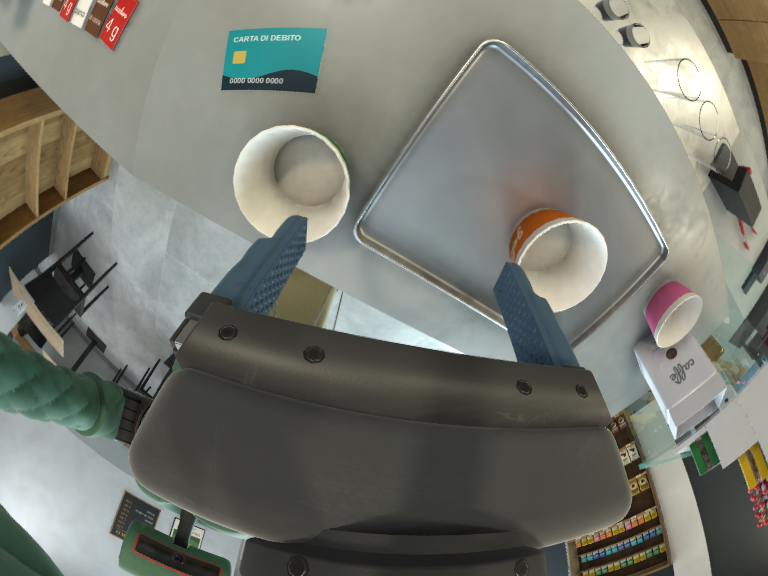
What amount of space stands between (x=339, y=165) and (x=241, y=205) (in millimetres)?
82

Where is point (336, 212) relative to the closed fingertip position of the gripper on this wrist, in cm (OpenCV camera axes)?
(-4.6, -3.7, 5.2)

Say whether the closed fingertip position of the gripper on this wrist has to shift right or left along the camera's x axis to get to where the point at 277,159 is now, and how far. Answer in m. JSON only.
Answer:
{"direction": "left", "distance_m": 0.100}

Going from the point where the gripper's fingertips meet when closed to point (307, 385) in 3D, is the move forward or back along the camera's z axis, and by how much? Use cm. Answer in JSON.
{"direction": "back", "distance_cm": 9.8}

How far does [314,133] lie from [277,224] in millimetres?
81

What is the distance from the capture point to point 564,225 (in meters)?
0.222

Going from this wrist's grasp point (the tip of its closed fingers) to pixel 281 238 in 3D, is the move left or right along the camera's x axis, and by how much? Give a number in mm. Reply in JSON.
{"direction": "left", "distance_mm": 56}

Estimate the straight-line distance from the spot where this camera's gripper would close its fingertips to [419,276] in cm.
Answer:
10.8

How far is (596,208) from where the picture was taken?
21.2cm

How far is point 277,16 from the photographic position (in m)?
0.142

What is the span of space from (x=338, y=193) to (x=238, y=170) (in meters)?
0.083

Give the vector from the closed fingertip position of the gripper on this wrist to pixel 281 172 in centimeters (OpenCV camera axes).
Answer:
(-9.7, -7.8, 6.8)

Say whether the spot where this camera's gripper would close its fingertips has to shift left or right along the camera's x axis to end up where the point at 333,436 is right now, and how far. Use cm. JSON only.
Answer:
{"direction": "left", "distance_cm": 2.1}

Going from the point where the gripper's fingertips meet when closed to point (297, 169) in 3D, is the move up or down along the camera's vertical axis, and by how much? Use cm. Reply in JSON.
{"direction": "up", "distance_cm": 7.9}

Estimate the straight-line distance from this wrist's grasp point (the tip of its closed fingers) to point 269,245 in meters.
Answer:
0.071

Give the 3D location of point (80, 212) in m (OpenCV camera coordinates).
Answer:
(-2.560, -0.637, 1.423)

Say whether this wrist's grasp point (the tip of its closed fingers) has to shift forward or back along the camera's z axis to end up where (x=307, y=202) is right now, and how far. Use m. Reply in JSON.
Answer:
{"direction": "forward", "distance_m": 0.083}

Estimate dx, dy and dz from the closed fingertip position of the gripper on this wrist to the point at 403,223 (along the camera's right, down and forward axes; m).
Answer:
(0.004, -0.037, 0.089)

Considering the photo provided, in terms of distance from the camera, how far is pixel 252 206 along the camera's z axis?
0.199 metres

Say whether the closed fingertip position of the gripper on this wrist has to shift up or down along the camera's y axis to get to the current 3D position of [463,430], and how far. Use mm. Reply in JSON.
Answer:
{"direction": "down", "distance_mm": 46}
